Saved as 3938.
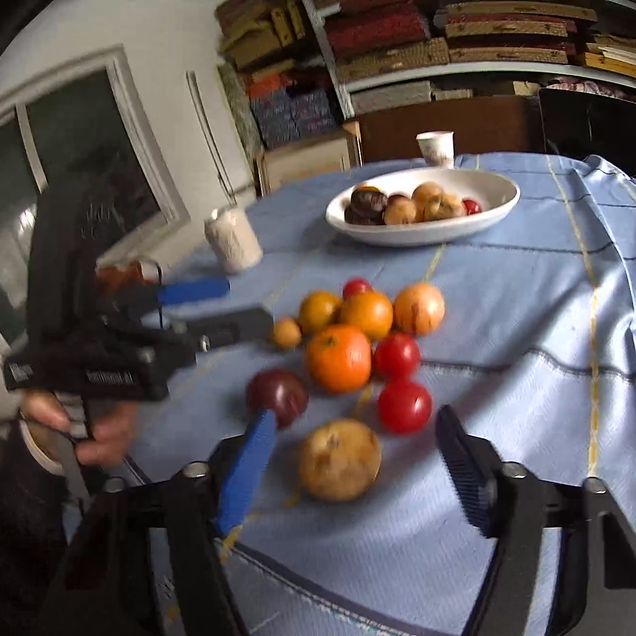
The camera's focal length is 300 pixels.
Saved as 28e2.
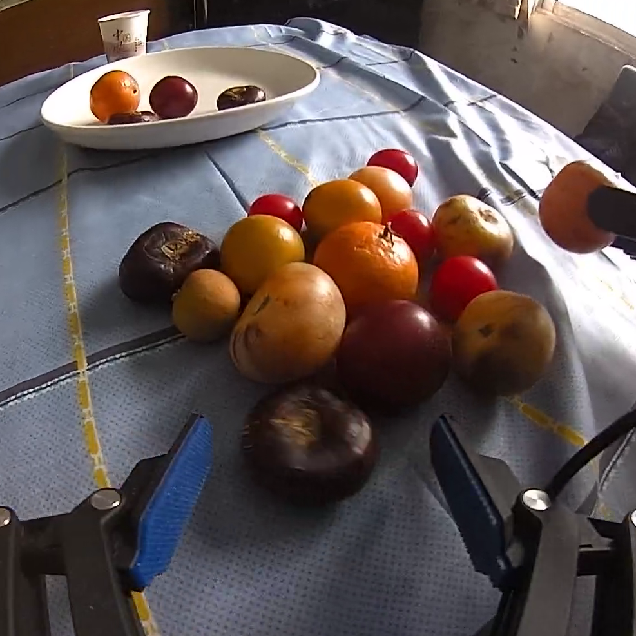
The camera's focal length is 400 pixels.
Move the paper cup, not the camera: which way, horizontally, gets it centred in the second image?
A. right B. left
A
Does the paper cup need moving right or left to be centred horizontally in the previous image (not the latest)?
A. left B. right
A
